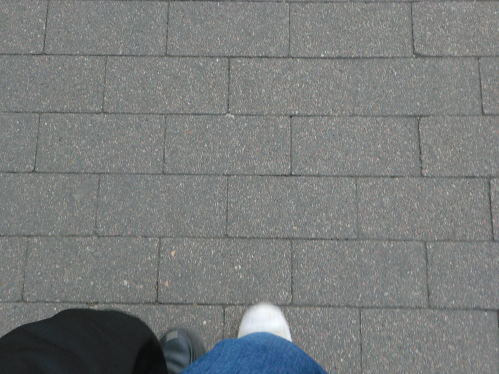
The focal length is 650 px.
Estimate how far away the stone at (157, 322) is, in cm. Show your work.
Edges: (93, 307), (222, 311)
Physical span ≈ 20.1 cm
Apparent span = √((222 − 93)² + (311 − 307)²) = 129 px
Depth = focal length × physical span ÷ apparent span = 650 × 20.1 ÷ 129 = 101.3 cm
